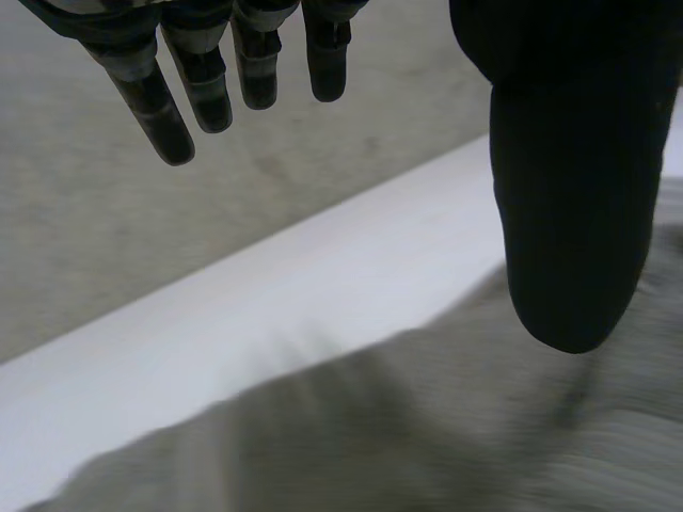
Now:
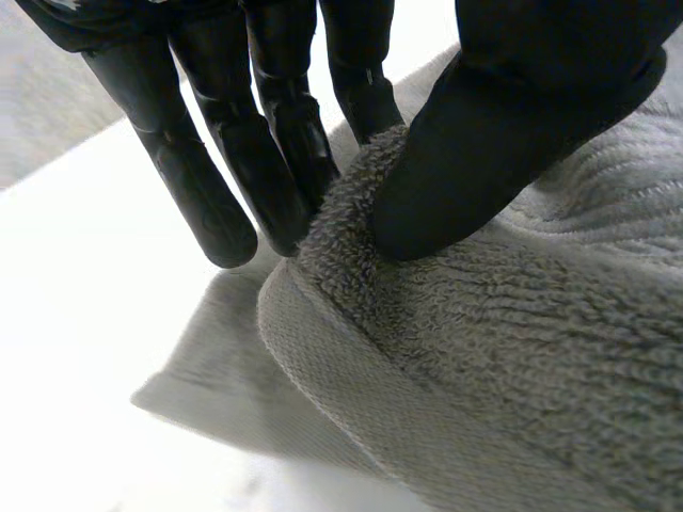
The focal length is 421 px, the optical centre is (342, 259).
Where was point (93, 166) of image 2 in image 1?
[44, 383]
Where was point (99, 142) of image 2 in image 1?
[61, 349]
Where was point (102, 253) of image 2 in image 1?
out of view
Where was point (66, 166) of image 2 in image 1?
[20, 374]
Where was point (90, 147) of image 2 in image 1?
[51, 353]
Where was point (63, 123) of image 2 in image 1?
[32, 324]
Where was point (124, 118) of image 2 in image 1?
[94, 321]
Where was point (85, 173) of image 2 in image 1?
[34, 391]
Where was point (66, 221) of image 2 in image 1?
out of view
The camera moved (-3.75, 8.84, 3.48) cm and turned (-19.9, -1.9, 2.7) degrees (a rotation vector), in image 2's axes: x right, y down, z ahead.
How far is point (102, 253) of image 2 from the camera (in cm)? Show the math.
Match in image 1: out of view, so can't triangulate
Depth by eye ≈ 29.4 cm
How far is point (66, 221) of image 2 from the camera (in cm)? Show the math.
Match in image 1: out of view, so can't triangulate
Depth by eye ≈ 37.3 cm
